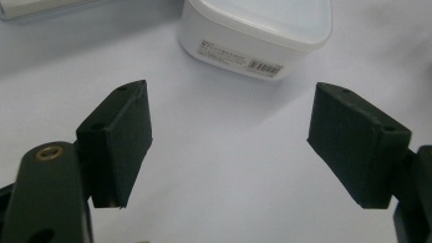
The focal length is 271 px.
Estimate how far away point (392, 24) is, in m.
0.347
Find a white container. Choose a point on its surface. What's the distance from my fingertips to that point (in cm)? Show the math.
Where the fingertips would meet: at (224, 95), depth ≈ 10.8 cm
White container: at (256, 10), depth ≈ 18.5 cm
Forward = object depth - fingertip depth = 18.5 - 10.8 = 7.7 cm
Right of the fingertips ≈ 2.5 cm
Down from the fingertips ≈ -6.2 cm
Total distance = √(forward² + right² + down²) = √(7.7² + 2.5² + (-6.2)²) = 10.2 cm
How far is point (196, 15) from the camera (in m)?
0.186
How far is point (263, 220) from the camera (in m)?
0.186
